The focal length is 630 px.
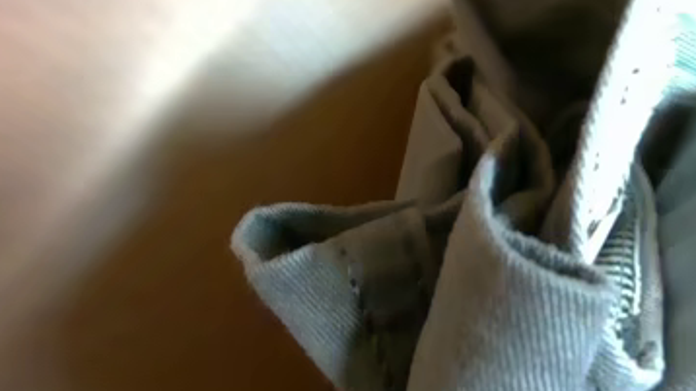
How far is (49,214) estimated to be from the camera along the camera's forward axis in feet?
0.69

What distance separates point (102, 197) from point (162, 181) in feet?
0.06

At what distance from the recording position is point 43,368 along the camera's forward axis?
21.2cm

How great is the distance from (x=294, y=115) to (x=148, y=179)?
2.08 inches

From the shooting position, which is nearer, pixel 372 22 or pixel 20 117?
pixel 20 117

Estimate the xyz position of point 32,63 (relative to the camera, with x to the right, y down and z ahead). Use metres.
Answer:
(-0.094, -0.040, 0.209)

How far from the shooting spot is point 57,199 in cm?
21.2

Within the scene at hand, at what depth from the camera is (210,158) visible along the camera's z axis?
0.23 meters

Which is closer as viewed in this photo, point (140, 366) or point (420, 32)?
point (140, 366)

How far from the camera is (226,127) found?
0.23m

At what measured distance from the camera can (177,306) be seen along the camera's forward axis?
22.3 centimetres

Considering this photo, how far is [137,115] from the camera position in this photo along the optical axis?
0.717 ft

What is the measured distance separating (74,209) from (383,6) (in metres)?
0.13

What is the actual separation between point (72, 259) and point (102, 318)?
0.81 inches

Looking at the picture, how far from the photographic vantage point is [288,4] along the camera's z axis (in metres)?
0.23

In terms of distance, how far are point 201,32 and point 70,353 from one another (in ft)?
0.36

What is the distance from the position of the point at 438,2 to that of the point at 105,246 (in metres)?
0.15

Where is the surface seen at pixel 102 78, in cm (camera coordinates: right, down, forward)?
(-7.6, -3.7, 21.5)

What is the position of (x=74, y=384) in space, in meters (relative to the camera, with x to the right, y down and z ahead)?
(-0.083, 0.059, 0.215)

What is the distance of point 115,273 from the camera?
0.22m
